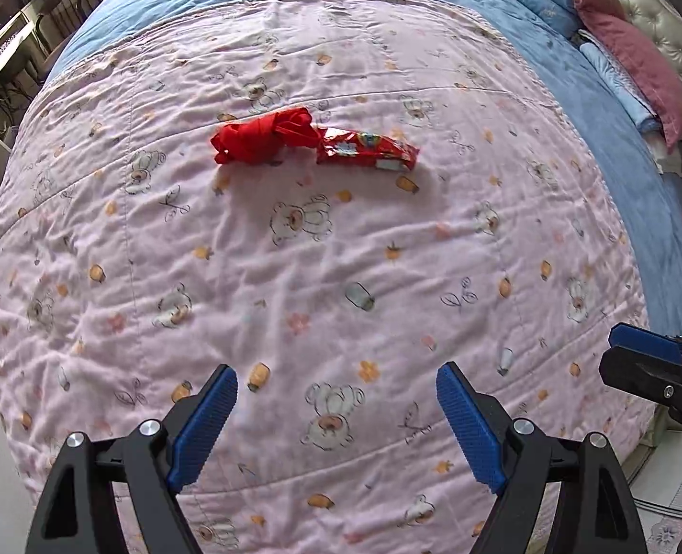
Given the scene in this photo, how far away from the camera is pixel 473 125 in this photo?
12.38 inches

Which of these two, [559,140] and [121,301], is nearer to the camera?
[121,301]

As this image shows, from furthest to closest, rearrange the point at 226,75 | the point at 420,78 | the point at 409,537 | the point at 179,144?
1. the point at 420,78
2. the point at 226,75
3. the point at 179,144
4. the point at 409,537

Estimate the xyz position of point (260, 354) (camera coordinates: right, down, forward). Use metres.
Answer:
(-0.064, 0.061, 0.223)

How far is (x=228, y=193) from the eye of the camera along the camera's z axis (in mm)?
251

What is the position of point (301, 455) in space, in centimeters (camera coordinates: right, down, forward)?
(-3.2, 14.6, 20.8)

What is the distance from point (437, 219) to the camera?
27.6 centimetres

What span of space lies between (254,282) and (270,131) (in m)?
0.133

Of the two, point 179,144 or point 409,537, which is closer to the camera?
point 409,537

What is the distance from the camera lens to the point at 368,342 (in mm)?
238

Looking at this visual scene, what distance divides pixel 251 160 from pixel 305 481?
29.1cm

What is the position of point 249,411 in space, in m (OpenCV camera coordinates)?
(-0.073, 0.107, 0.210)

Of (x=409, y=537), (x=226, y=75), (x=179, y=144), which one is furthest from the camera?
(x=226, y=75)

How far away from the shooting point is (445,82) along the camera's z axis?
1.083 ft

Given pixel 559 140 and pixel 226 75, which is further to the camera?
pixel 559 140

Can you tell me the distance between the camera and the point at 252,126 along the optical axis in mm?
229

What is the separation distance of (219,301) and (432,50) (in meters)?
0.466

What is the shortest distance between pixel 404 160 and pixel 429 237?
3.11 inches

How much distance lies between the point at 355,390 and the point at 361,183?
18.7 centimetres

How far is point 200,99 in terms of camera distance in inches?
10.69

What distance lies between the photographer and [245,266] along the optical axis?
238 mm

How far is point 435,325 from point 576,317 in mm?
207

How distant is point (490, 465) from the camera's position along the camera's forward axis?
62 mm
